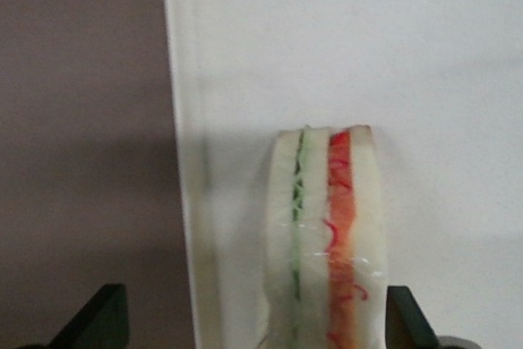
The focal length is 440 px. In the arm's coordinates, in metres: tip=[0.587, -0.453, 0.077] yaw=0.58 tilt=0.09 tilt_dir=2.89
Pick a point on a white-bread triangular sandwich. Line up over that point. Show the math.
White-bread triangular sandwich: pixel (325, 260)
Going straight down, the gripper lands at: (261, 288)
Offset right in the image ≈ 0.025 m
Offset up in the image ≈ 0.012 m
Image right, in the arm's axes = (cos(yaw), sin(yaw)) = (cos(0.58), sin(0.58)) = (0.836, 0.548)
Image up, in the arm's axes = (-sin(yaw), cos(yaw)) = (-0.548, 0.836)
Move = offset right × image right + offset up × image up = 0.025 × (0.836, 0.548) + 0.012 × (-0.548, 0.836) = (0.014, 0.024) m
Target = tip + move = (0.587, -0.453) + (0.014, 0.024) = (0.601, -0.429) m
Distance to move = √(0.014² + 0.024²) = 0.028 m
Already lined up (within 0.02 m)? 0.028 ≥ 0.02, so no
